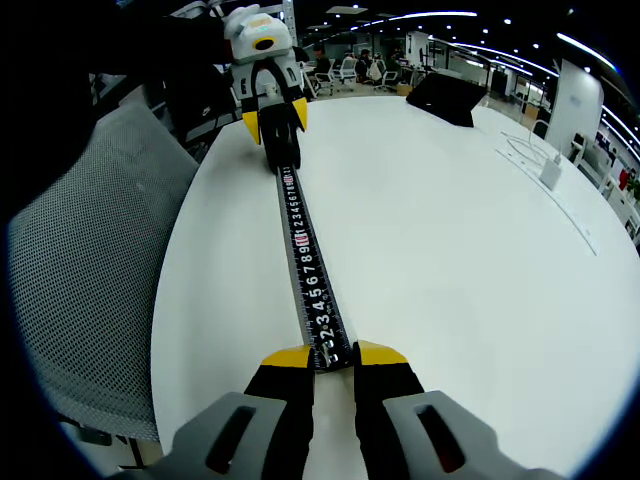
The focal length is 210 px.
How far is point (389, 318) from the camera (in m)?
0.136
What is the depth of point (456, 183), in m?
0.229
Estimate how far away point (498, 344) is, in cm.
10.7
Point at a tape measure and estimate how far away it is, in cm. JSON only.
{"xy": [318, 314], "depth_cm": 13.3}
